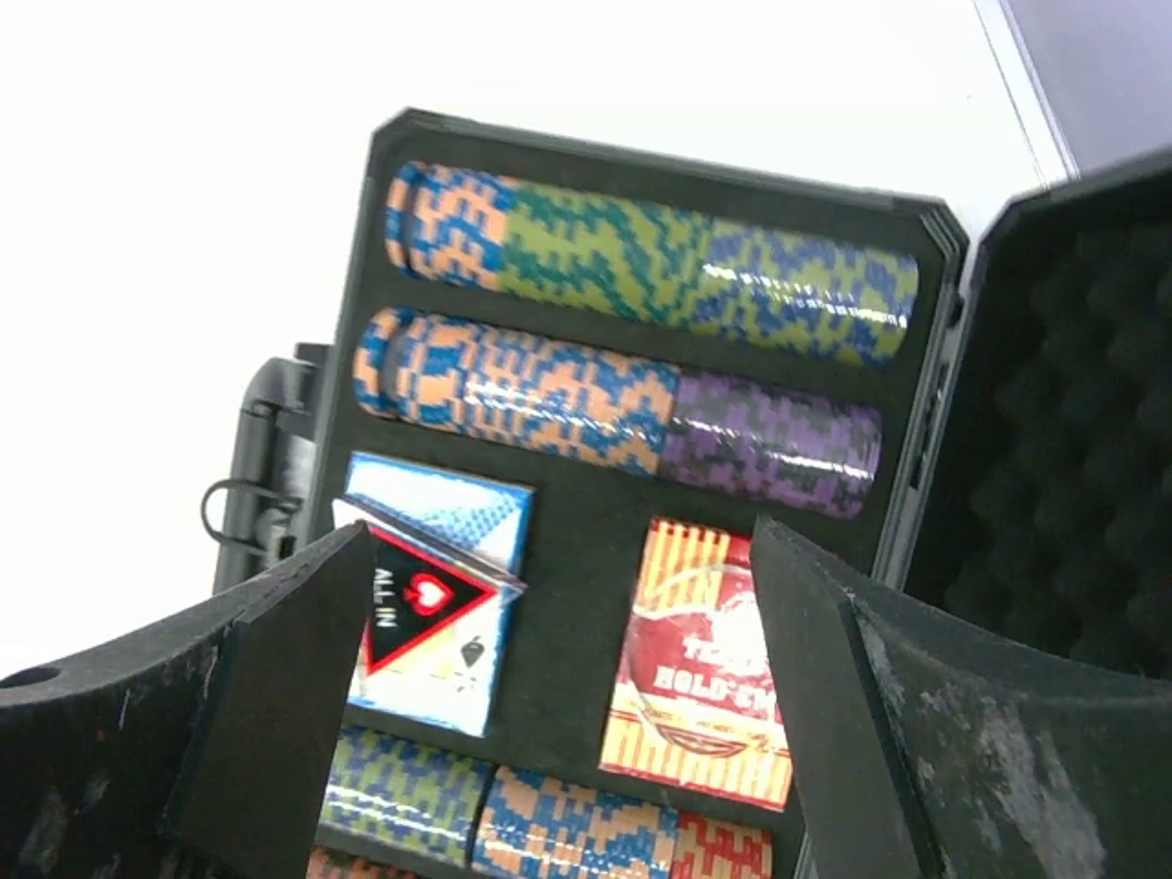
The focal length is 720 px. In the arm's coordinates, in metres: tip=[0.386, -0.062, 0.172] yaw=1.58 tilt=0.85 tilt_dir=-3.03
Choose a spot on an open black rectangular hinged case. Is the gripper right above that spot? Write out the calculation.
Open black rectangular hinged case: pixel (568, 541)
Going straight down, the gripper lands at: (608, 490)
Offset right in the picture ≈ -0.015 m
Offset up in the picture ≈ -0.018 m
Picture right, in the arm's axes = (cos(yaw), sin(yaw)) = (cos(1.58), sin(1.58)) = (-0.009, 1.000)
Picture up, in the arm's axes = (-sin(yaw), cos(yaw)) = (-1.000, -0.009)
Move = offset right × picture right + offset up × picture up = -0.015 × (-0.009, 1.000) + (-0.018) × (-1.000, -0.009) = (0.018, -0.015) m
Goal = tip + move = (0.386, -0.062) + (0.018, -0.015) = (0.404, -0.077) m
Length of the move = √(0.018² + (-0.015)²) = 0.023 m
Lined up (within 0.02 m)? 0.023 ≥ 0.02, so no
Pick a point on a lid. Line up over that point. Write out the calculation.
Lid: pixel (1081, 422)
Going straight down, the gripper lands at: (608, 490)
Offset right in the picture ≈ 0.138 m
Offset up in the picture ≈ 0.023 m
Picture right, in the arm's axes = (cos(yaw), sin(yaw)) = (cos(1.58), sin(1.58)) = (-0.009, 1.000)
Picture up, in the arm's axes = (-sin(yaw), cos(yaw)) = (-1.000, -0.009)
Move = offset right × picture right + offset up × picture up = 0.138 × (-0.009, 1.000) + 0.023 × (-1.000, -0.009) = (-0.024, 0.138) m
Goal = tip + move = (0.386, -0.062) + (-0.024, 0.138) = (0.362, 0.076) m
Length of the move = √((-0.024)² + 0.138²) = 0.140 m
Lined up to begin with (within 0.02 m)? 0.140 ≥ 0.02, so no
